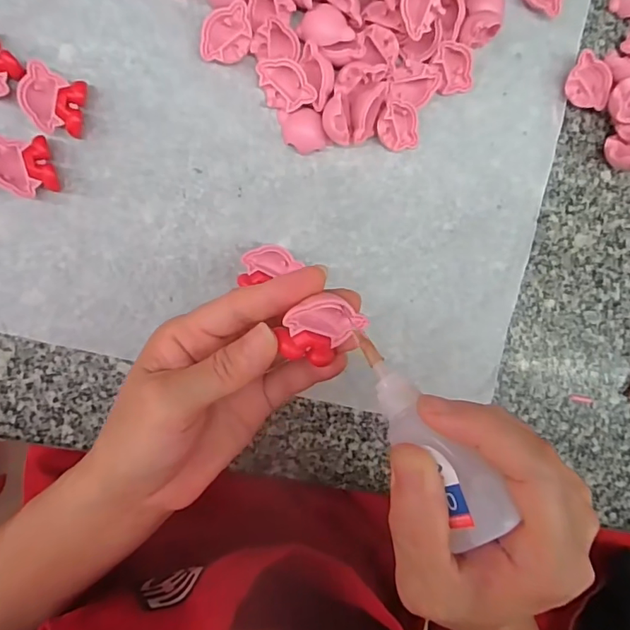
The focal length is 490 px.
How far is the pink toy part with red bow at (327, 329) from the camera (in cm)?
21.5
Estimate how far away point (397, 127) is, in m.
0.31
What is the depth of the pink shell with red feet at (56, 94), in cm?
28.4
